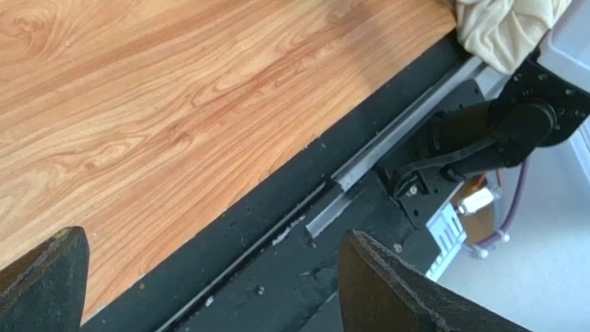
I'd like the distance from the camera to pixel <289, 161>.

49.2 cm or so.

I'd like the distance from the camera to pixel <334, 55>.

54.4 cm or so.

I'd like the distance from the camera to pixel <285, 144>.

48.0 cm or so.

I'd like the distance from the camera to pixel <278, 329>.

43.3 cm or so.

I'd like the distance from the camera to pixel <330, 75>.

53.4 cm or so.

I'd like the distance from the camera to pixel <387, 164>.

55.4 cm or so.

